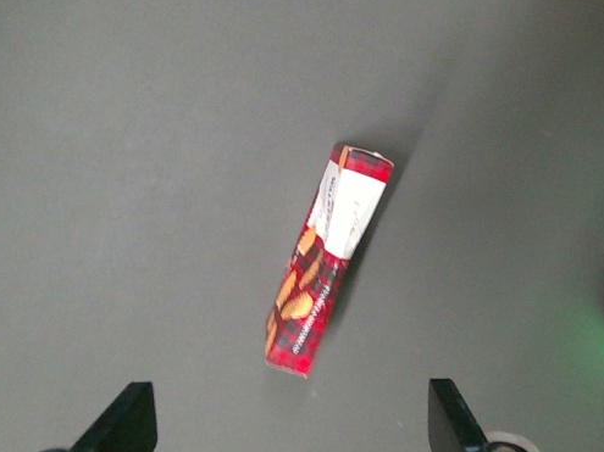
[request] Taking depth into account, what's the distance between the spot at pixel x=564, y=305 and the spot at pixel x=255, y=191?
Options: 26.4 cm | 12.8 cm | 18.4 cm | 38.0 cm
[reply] 38.0 cm
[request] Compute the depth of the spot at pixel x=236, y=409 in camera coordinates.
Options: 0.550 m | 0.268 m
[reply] 0.550 m
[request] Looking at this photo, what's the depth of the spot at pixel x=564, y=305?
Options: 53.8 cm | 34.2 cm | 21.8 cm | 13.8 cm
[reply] 53.8 cm
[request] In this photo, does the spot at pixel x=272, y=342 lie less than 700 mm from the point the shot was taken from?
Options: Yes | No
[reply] Yes
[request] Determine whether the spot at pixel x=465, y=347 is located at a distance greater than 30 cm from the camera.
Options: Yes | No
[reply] Yes
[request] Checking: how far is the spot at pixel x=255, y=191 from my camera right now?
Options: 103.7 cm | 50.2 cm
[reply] 50.2 cm
